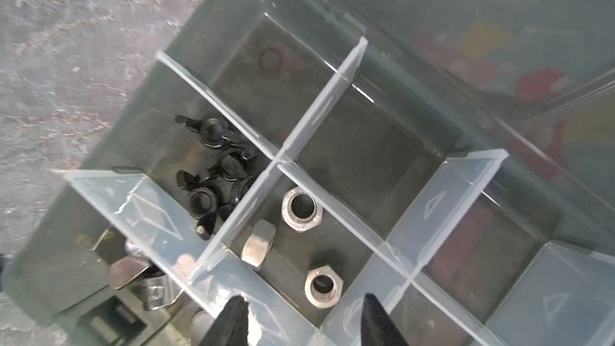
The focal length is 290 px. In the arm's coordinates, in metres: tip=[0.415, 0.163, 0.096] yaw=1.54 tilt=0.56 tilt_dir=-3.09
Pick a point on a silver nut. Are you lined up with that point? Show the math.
Silver nut: pixel (301, 209)
Spot straight below the gripper: (313, 258)
Error right in the picture ~ -0.008 m
Error up in the picture ~ 0.027 m
Picture right, in the arm's axes = (cos(yaw), sin(yaw)) = (cos(1.54), sin(1.54)) = (0.031, 1.000)
Picture up, in the arm's axes = (-sin(yaw), cos(yaw)) = (-1.000, 0.031)
Move = error right * picture right + error up * picture up = -0.008 * (0.031, 1.000) + 0.027 * (-1.000, 0.031) = (-0.027, -0.007) m
Goal = tip + move = (0.415, 0.163) + (-0.027, -0.007) = (0.388, 0.156) m
Distance to move = sqrt((-0.027)**2 + (-0.007)**2) = 0.028 m
Lined up (within 0.02 m)? 0.028 >= 0.02, so no
